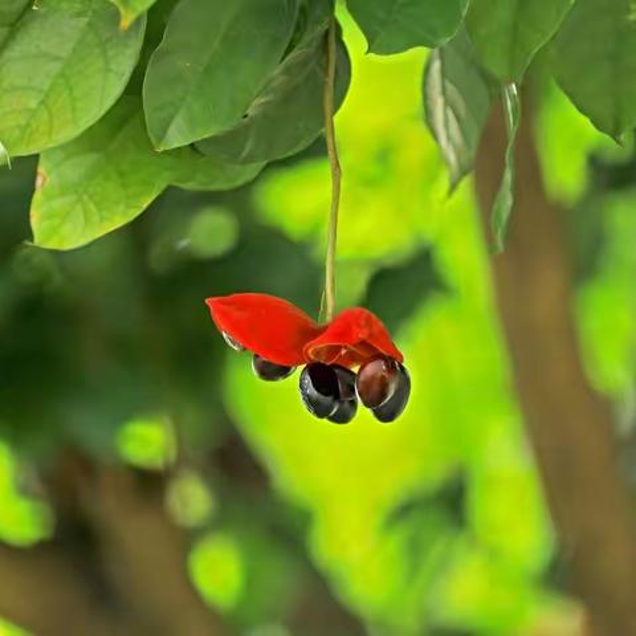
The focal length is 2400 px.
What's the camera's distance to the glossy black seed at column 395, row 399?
The camera is 79.9 cm from the glossy black seed at column 395, row 399.

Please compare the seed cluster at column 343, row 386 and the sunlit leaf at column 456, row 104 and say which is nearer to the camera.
It's the seed cluster.

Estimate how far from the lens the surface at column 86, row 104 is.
Approximately 77.7 cm.

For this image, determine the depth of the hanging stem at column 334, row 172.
81.7 cm or so.

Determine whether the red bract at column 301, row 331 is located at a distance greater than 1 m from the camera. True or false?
False.

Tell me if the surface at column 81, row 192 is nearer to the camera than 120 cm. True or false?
True.

